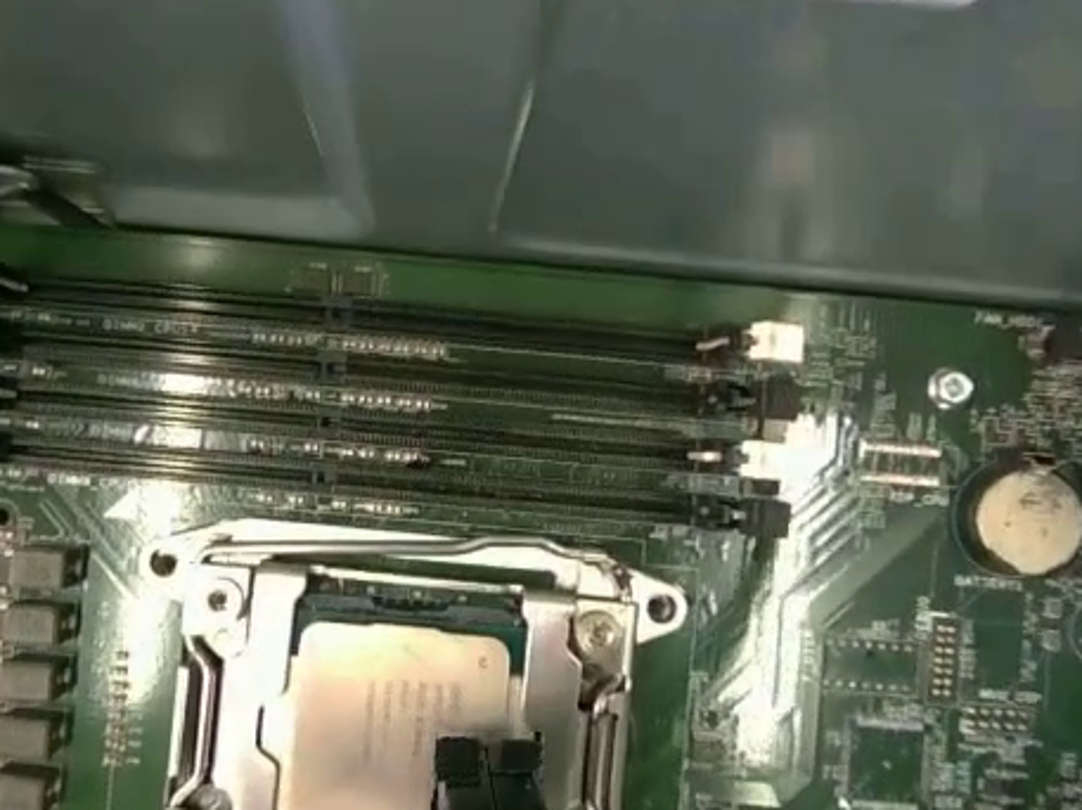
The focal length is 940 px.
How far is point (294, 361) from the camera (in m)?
0.18
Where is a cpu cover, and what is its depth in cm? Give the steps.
Pixel: (228, 697)
Edges: (174, 706), (630, 734)
Span in pixels = sqrt((630 - 174)**2 + (734 - 706)**2) = 457 px
True span ~ 8.3 cm
Distance from the camera = focal length * true span / span in pixels = 940 * 8.3 / 457 = 17.1 cm
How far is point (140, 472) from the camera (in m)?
0.18
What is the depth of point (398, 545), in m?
0.17
